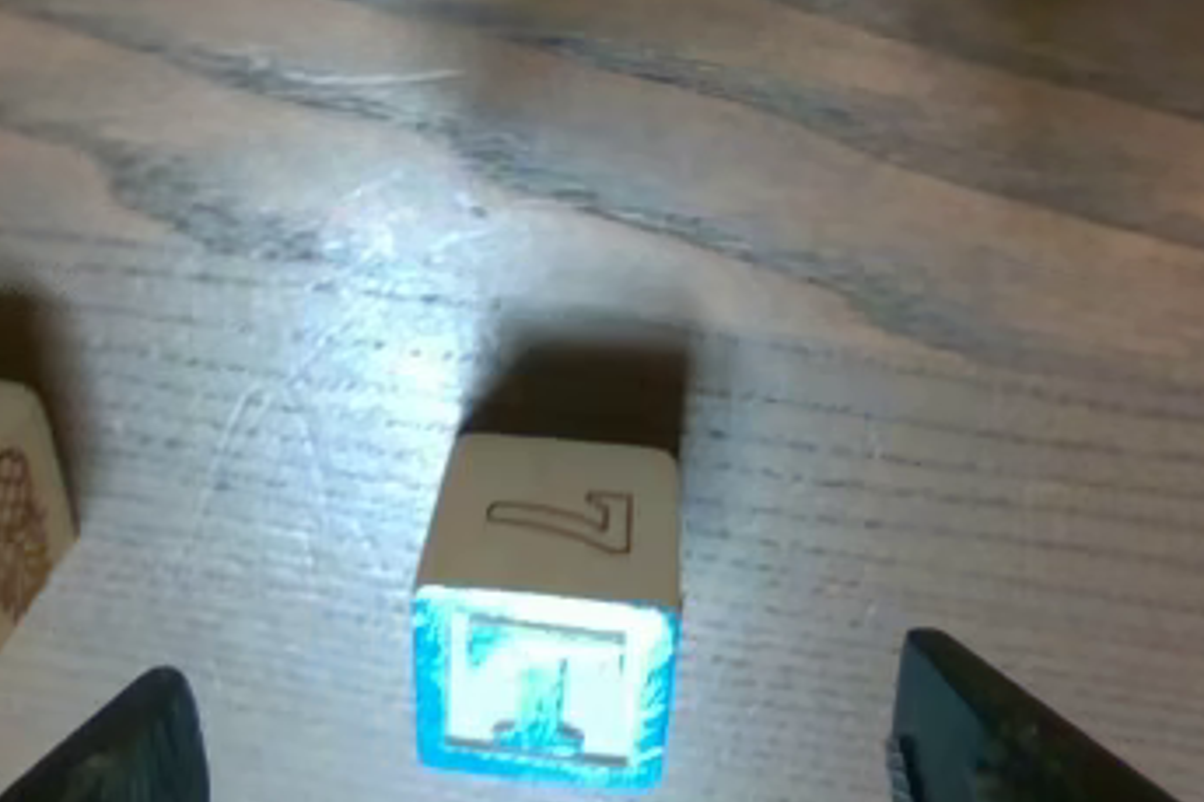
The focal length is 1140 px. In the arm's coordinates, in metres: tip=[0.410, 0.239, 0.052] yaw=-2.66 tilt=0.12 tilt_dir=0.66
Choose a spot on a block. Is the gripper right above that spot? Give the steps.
Block: pixel (547, 600)
Going straight down, the gripper lands at: (573, 399)
Offset right in the image ≈ -0.001 m
Offset up in the image ≈ -0.010 m
Image right, in the arm's axes = (cos(yaw), sin(yaw)) = (cos(-2.66), sin(-2.66)) = (-0.886, -0.463)
Image up, in the arm's axes = (-sin(yaw), cos(yaw)) = (0.463, -0.886)
Move = offset right × image right + offset up × image up = -0.001 × (-0.886, -0.463) + (-0.010) × (0.463, -0.886) = (-0.004, 0.009) m
New position = tip + move = (0.410, 0.239) + (-0.004, 0.009) = (0.406, 0.248) m
Length of the move = √((-0.004)² + 0.009²) = 0.010 m
Lined up (within 0.02 m)? 0.010 < 0.02, so yes
